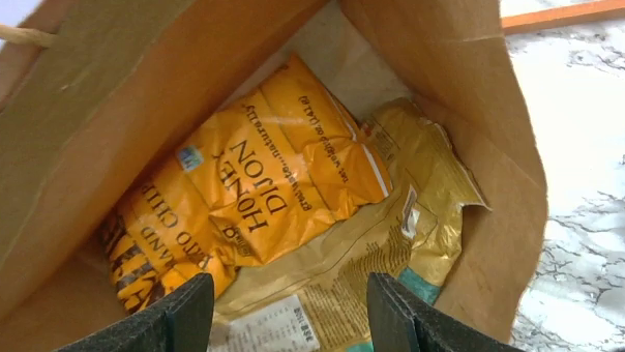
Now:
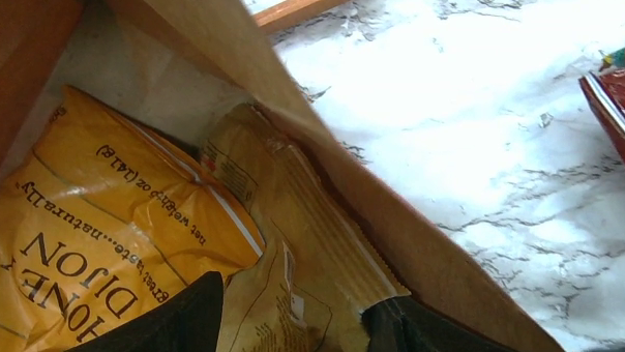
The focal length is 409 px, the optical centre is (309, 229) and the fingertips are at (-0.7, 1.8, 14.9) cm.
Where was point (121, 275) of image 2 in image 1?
[280, 188]
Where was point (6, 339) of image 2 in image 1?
[198, 202]
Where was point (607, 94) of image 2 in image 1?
out of view
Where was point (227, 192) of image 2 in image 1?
[374, 151]
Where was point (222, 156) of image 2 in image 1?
[379, 127]
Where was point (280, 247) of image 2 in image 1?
[405, 190]
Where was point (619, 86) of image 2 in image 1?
out of view
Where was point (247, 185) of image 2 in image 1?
[392, 150]
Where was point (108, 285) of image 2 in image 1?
[270, 191]
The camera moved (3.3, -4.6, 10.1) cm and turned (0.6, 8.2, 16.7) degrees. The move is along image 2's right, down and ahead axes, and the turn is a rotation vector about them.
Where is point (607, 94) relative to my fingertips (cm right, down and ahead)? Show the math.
In image 1: out of view, so can't triangulate
Estimated depth ≈ 16.5 cm
Right of the camera ≈ 12.2 cm
Down from the camera ≈ -5.5 cm
From the fingertips = (right, down, depth) - fingertips = (12.2, -5.5, 16.5) - (-0.7, 1.8, 14.9) = (12.9, -7.3, 1.6) cm
Is that point where the fingertips would close? no
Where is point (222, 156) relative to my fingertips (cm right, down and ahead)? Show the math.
In image 1: (379, 127)
Lens distortion: small
Corrected for the turn = (379, 127) rotated by (-0.6, -8.2, -16.7) degrees = (289, 125)
Shift in x = 289 - 222 = 67 px
Pixels from centre = 289 - 309 = -20 px
Depth = (focal length × move right - pixels from centre × move ahead) / shift = (409 × 3.3 - (-20) × 10.1) / 67 = (1349.7 - (-202)) / 67 = 1551.7 / 67 = 23.2 cm
Right of the camera = (x - centre x) × depth / focal length = (222 - 309) × 23.2 / 409 = -4.9 cm
Down from the camera = (y - centre y) × depth / focal length = (156 - 229) × 23.2 / 409 = -4.1 cm
From the fingertips = (right, down, depth) - fingertips = (-4.9, -4.1, 23.2) - (-0.7, 1.8, 14.9) = (-4.2, -5.9, 8.3) cm
Is that point where the fingertips would close? no
